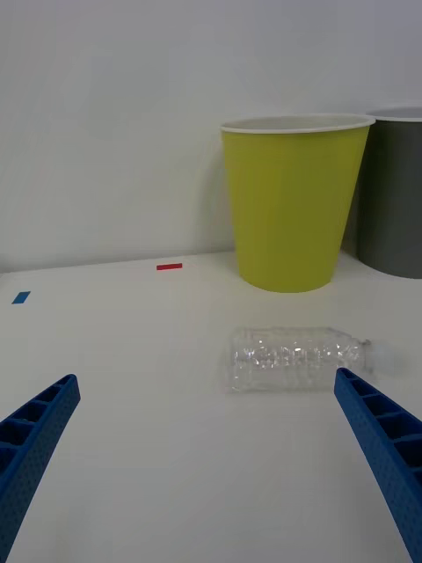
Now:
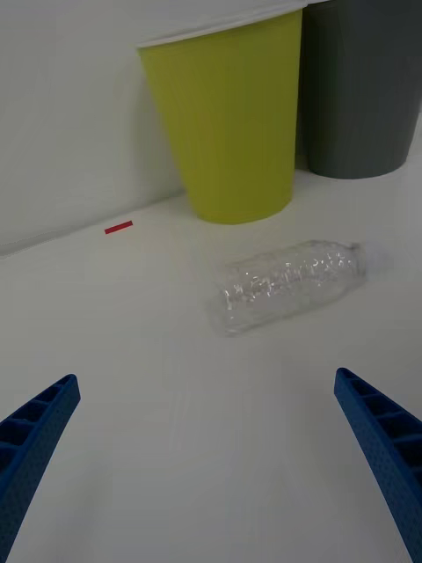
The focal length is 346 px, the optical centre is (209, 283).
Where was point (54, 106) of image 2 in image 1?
[144, 157]
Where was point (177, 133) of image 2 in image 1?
[237, 202]
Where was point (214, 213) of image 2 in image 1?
[254, 276]
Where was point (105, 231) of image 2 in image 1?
[156, 267]
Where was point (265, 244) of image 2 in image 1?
[291, 317]
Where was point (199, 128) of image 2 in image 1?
[256, 203]
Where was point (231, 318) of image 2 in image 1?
[237, 377]
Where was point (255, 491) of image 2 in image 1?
[204, 541]
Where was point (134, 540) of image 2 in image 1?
[89, 546]
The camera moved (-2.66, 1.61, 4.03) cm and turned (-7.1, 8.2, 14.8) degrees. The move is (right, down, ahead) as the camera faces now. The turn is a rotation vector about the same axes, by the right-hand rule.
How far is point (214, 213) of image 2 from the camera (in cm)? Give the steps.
Match in image 1: (254, 276)
Lens distortion: small
Corrected for the turn = (254, 276) rotated by (7.1, -8.2, -14.8) degrees = (196, 228)
Disparity in x = 196 - 214 = -18 px
Pixels from centre = 196 - 209 = -13 px
Depth = (focal length * move right - pixels from centre * move ahead) / disparity = (346 * (-2.66) - (-13) * 4.03) / (-18) = (-920.36 - (-52.39)) / (-18) = -867.97 / (-18) = 48.2 cm
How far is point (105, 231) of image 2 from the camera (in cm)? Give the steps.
Match in image 1: (156, 267)
Lens distortion: small
Corrected for the turn = (156, 267) rotated by (7.1, -8.2, -14.8) degrees = (95, 244)
Disparity in y = 244 - 231 = 13 px
Pixels from centre = 244 - 283 = -39 px
Depth = (focal length * move down - pixels from centre * move ahead) / disparity = (346 * 1.61 - (-39) * 4.03) / 13 = (557.06 - (-157.17)) / 13 = 714.23 / 13 = 54.9 cm
